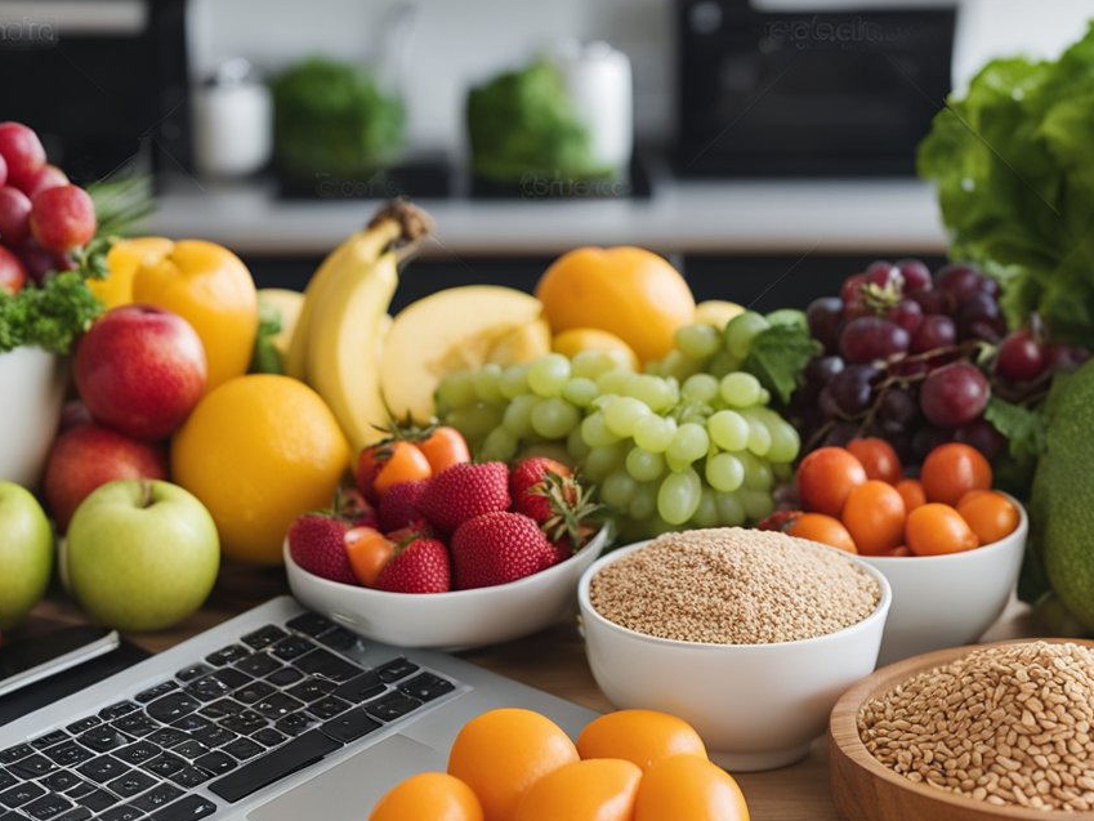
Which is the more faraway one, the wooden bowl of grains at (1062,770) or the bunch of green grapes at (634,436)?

The bunch of green grapes

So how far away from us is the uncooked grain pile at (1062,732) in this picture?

~92.7 cm

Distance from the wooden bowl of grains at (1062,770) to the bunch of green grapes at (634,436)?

~32.1 cm

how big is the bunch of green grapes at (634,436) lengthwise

~18.9 cm

